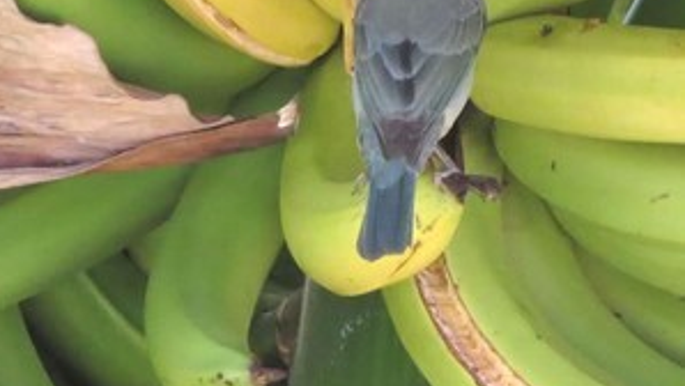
> Estimate, in the real 3D scene, the distance from the gray bird at (x=405, y=51) to the yellow banana at (x=343, y=196). Measure in cm. A rough figure will do. Return JSON.
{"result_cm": 6}
> Find the depth of the yellow banana at (x=343, y=196). Measure in cm. A rough figure will do. Return JSON.
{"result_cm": 112}
